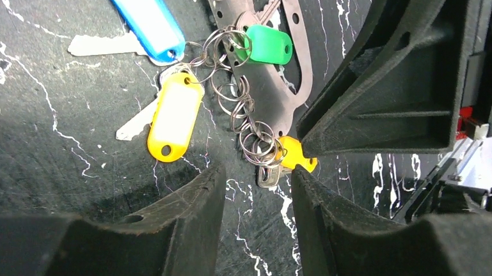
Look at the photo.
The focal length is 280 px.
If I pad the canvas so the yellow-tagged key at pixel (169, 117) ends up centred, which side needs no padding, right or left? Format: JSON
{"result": "right"}
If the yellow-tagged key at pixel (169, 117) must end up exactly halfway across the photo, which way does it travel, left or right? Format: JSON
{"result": "right"}
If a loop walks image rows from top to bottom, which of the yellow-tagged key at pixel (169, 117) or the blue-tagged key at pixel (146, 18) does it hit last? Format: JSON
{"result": "the yellow-tagged key"}
